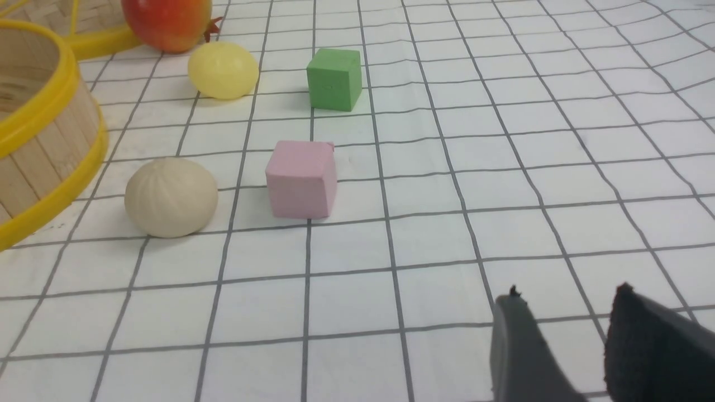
Of the beige bun located at (170,196) and point (145,114), the one in front from the camera's view is the beige bun located at (170,196).
Of point (315,43) and point (497,268), the one in front from the camera's view is point (497,268).
Of point (424,118) and point (24,378), the one in front from the camera's view is point (24,378).
Of point (151,57) and point (529,84), the one in front from the camera's view is point (529,84).
The segment joining the beige bun located at (170,196) and point (315,43) has a length of 0.261 m.
Between point (145,114) and point (151,57), the distance is 0.104 m.
Point (497,268) and point (424,118) sit about 0.154 m from each other.
The segment joining point (24,378) and point (529,84) has a length of 0.387 m.
